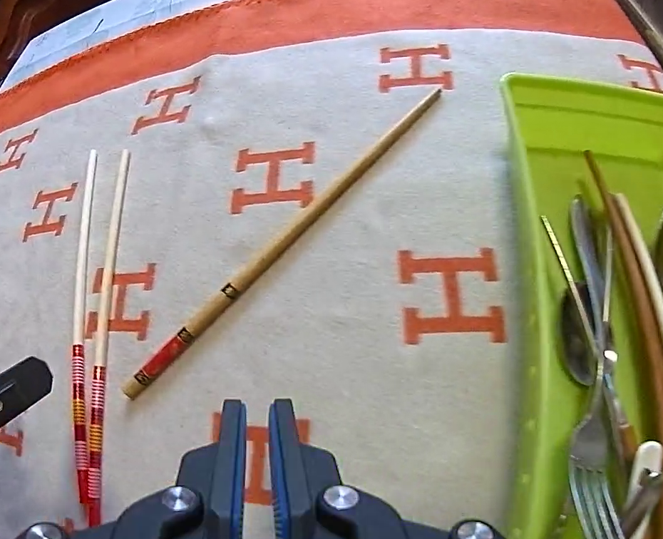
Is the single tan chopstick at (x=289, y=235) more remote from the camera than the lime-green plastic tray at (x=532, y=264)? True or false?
True
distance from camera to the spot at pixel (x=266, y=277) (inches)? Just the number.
8.3
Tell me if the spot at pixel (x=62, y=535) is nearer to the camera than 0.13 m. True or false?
True
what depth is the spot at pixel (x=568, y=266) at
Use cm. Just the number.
18.3
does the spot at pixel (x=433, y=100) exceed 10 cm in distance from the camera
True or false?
True
